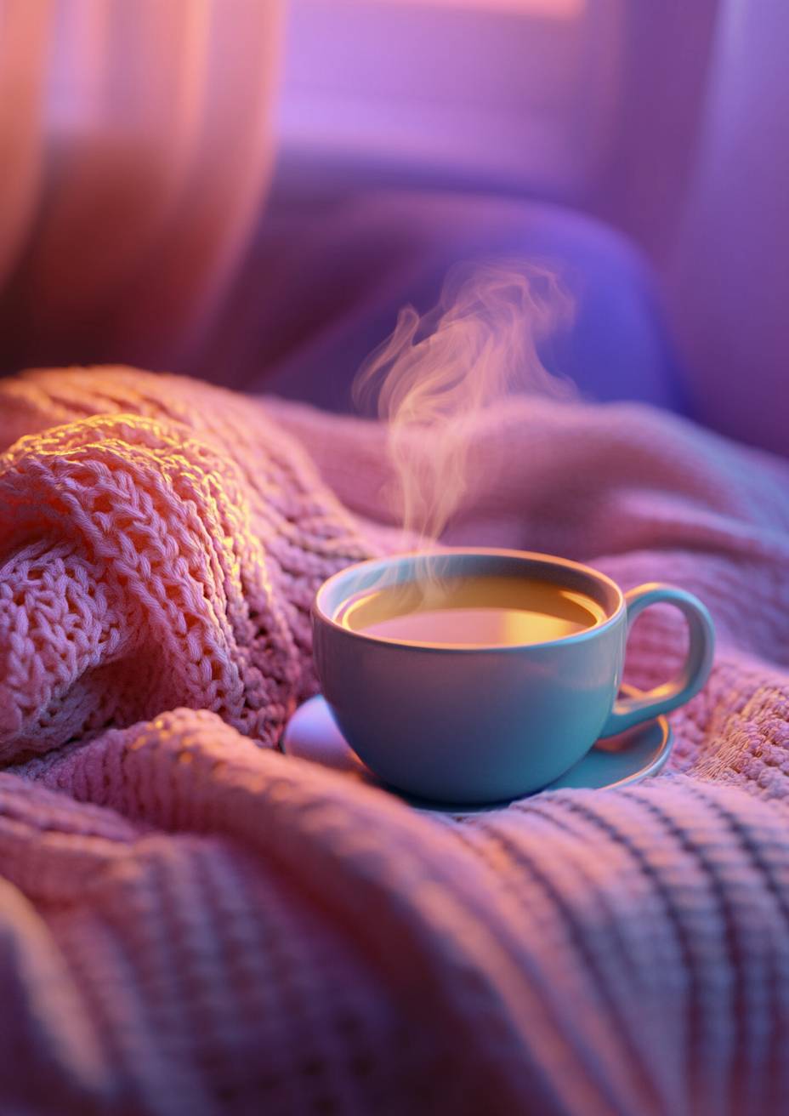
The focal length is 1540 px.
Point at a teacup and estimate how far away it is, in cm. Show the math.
Pixel: (493, 682)
Endpoints: (322, 689), (711, 662)
Size in pixels = sqrt((711 - 322)^2 + (689 - 662)^2) = 390 px
Physical size ≈ 11.6 cm
Distance = focal length * physical size / size in pixels = 1540 * 11.6 / 390 = 45.8 cm
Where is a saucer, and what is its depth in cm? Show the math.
Pixel: (584, 773)
Endpoints: (282, 747), (664, 760)
Size in pixels = sqrt((664 - 282)^2 + (760 - 747)^2) = 382 px
Physical size ≈ 12.3 cm
Distance = focal length * physical size / size in pixels = 1540 * 12.3 / 382 = 49.6 cm
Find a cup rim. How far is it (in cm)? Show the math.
Pixel: (470, 647)
Endpoints: (311, 607), (624, 598)
Size in pixels = sqrt((624 - 311)^2 + (607 - 598)^2) = 313 px
Physical size ≈ 9.6 cm
Distance = focal length * physical size / size in pixels = 1540 * 9.6 / 313 = 47.2 cm
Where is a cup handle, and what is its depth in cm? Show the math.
Pixel: (689, 669)
Endpoints: (623, 731), (689, 593)
Size in pixels = sqrt((689 - 623)^2 + (731 - 593)^2) = 153 px
Physical size ≈ 5.1 cm
Distance = focal length * physical size / size in pixels = 1540 * 5.1 / 153 = 51.3 cm
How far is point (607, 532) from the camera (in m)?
0.657
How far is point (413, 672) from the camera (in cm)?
44.7
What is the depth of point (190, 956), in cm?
37.5
